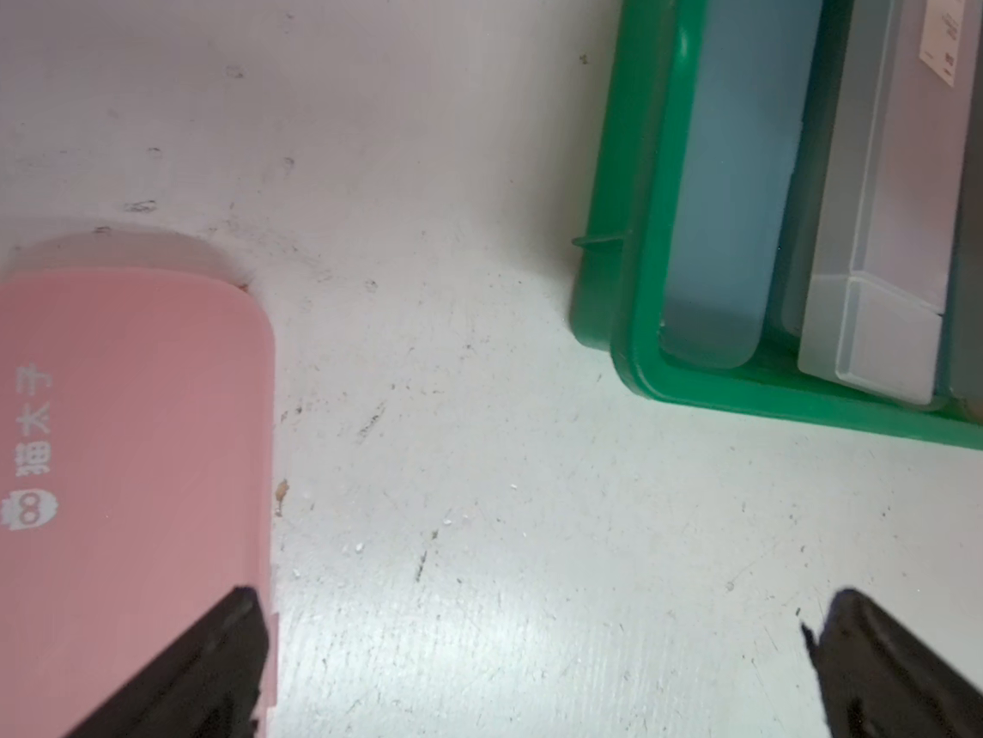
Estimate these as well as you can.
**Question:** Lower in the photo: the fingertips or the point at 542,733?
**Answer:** the point at 542,733

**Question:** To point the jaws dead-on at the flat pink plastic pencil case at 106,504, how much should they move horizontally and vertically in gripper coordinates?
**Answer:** left by 0.116 m and down by 0.028 m

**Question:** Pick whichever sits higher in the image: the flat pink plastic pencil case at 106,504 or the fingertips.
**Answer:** the flat pink plastic pencil case at 106,504

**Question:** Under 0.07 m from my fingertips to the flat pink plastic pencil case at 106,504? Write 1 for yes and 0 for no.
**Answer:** 0

